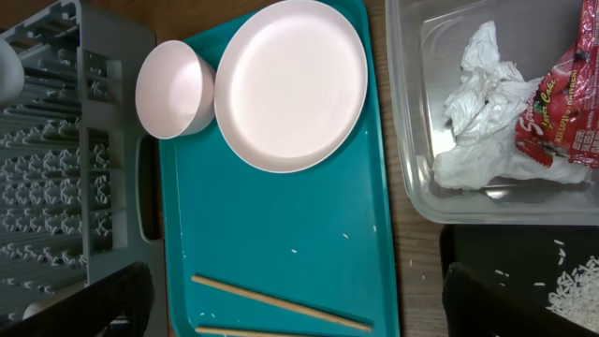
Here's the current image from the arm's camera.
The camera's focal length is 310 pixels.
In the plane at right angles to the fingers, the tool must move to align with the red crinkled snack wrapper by 17.6 cm to the right and 1.5 cm up.
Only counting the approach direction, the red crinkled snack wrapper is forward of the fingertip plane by 12.8 cm.
